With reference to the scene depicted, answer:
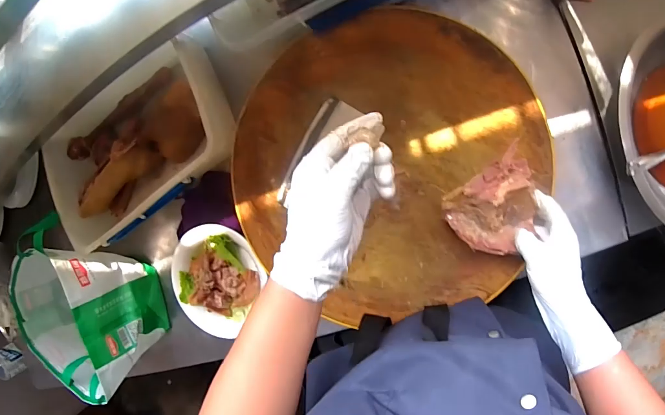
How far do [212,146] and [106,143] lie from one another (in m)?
0.32

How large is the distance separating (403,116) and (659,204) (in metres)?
0.40

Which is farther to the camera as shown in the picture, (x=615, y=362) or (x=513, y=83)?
(x=513, y=83)

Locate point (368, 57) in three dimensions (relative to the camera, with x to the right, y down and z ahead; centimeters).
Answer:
(4.4, -21.0, 53.1)

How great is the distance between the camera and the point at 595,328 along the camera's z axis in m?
0.36

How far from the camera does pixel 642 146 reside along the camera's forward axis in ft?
1.68

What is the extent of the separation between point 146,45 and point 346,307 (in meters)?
0.46

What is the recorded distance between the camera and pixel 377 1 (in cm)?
50.2

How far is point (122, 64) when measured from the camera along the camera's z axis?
1.473 ft

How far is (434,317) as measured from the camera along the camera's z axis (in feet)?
1.45

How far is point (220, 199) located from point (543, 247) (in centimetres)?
50.7

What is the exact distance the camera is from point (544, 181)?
19.45 inches

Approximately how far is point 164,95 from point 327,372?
55.2 centimetres

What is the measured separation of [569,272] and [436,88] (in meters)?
0.30

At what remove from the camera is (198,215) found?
67.7cm

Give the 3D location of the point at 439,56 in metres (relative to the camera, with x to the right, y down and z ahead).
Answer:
(0.140, -0.211, 0.508)

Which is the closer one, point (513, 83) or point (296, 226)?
point (296, 226)

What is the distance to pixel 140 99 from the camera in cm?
65.9

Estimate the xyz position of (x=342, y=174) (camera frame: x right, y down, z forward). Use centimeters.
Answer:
(0.8, -2.8, 34.0)

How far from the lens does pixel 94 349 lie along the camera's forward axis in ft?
1.91
